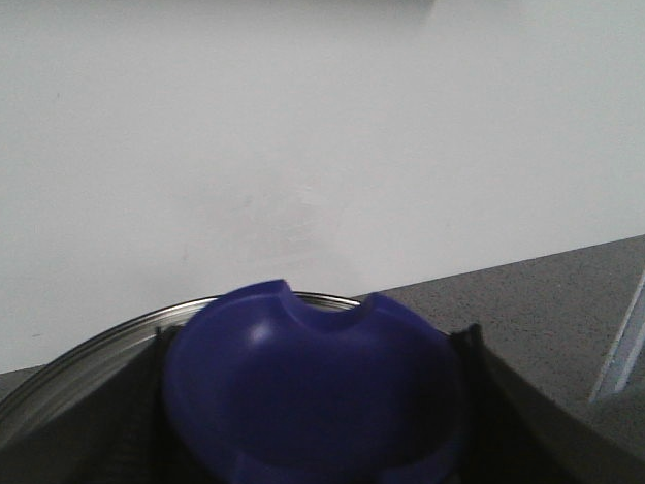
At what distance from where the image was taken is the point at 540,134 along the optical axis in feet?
1.52

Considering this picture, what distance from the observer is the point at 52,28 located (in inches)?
10.62

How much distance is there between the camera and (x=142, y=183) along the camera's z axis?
33.3 centimetres

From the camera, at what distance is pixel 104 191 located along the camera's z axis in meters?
0.33

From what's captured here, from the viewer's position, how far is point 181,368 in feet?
0.32

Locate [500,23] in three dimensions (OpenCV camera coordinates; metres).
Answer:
(0.138, -0.170, 0.392)

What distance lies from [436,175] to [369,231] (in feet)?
0.24

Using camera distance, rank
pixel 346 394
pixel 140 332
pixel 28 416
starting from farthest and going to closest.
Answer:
1. pixel 140 332
2. pixel 28 416
3. pixel 346 394

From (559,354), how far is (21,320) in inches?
15.72

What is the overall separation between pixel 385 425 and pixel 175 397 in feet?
0.13

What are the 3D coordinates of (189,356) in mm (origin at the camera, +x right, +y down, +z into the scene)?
(-27, 23, 103)

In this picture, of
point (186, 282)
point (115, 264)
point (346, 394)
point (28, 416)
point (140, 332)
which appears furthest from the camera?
point (186, 282)

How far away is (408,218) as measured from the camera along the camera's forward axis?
448 mm

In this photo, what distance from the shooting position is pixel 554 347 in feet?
1.38

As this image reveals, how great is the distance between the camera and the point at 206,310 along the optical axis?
0.11 m

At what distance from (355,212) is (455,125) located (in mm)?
110

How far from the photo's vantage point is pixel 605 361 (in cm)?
41.5

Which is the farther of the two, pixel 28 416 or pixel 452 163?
pixel 452 163

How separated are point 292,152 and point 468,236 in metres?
0.21

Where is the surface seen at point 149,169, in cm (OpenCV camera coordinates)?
(-11.3, -4.7, 33.0)

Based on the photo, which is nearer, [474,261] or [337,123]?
[337,123]

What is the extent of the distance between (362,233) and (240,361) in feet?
1.08
